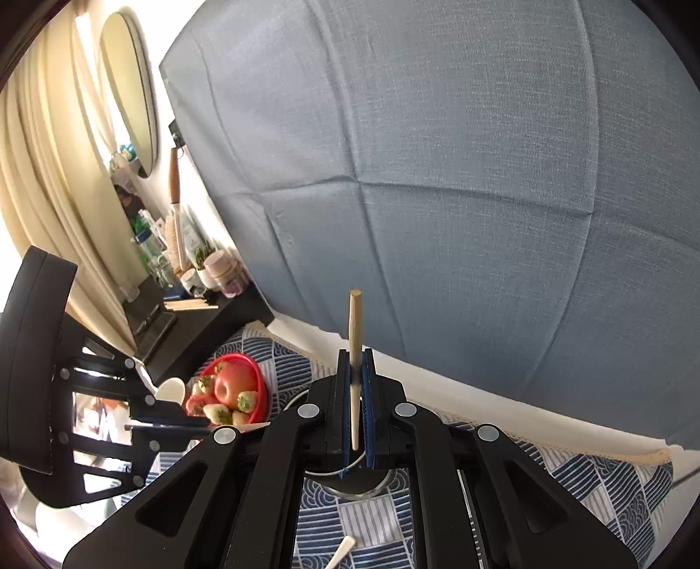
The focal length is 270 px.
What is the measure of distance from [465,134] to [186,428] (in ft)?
0.935

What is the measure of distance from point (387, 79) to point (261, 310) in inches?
23.63

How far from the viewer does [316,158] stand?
0.254m

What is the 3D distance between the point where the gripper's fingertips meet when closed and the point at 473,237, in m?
0.157

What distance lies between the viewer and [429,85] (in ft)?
0.480

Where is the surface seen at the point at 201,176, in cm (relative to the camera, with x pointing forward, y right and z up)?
(43.2, -28.7, 22.4)

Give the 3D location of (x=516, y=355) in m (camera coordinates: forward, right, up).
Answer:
(0.266, 0.196, -0.075)

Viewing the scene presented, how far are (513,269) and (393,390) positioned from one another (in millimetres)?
177

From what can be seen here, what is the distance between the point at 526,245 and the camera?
182 millimetres

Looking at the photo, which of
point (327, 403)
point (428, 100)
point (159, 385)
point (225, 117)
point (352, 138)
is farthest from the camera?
point (159, 385)

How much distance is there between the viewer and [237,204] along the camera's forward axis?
416 millimetres

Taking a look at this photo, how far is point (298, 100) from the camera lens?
8.45 inches

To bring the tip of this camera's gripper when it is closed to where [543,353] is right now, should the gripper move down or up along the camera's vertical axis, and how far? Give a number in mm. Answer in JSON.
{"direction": "down", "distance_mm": 32}

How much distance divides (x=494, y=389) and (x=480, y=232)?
0.857ft

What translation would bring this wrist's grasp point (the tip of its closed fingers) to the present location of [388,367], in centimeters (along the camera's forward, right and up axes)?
(31.9, 6.7, -9.4)

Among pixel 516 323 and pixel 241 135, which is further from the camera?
pixel 241 135

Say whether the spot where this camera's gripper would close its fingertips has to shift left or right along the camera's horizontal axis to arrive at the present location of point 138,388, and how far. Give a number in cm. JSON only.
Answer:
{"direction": "left", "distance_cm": 14.1}

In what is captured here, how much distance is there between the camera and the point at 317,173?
0.267m

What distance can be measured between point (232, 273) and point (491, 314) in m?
0.537

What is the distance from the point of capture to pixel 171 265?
709mm

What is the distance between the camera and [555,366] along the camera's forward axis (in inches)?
9.18

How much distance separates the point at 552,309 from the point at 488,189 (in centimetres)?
12.8

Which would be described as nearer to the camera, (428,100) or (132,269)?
(428,100)

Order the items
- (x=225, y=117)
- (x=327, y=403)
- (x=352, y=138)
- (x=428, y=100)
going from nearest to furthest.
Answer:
1. (x=327, y=403)
2. (x=428, y=100)
3. (x=352, y=138)
4. (x=225, y=117)

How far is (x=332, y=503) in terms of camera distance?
294mm

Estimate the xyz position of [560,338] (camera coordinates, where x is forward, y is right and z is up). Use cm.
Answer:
(20.9, 21.5, -4.8)
